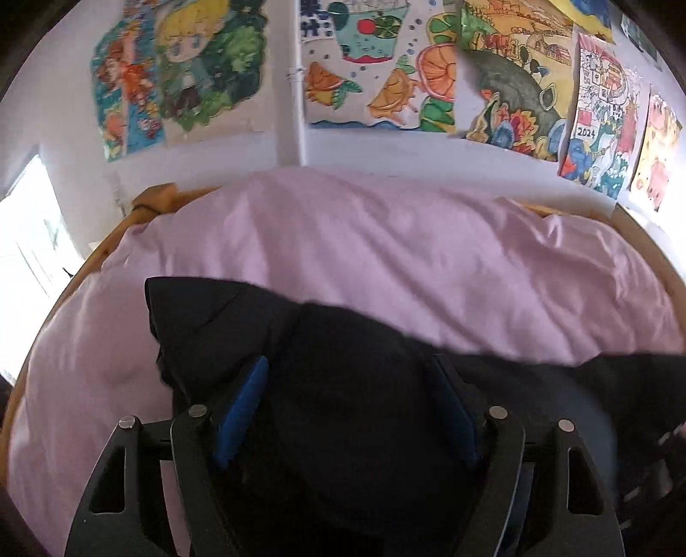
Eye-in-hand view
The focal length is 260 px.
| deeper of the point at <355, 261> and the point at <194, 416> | point at <355, 261> |
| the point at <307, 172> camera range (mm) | 350 |
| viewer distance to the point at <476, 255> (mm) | 290 |
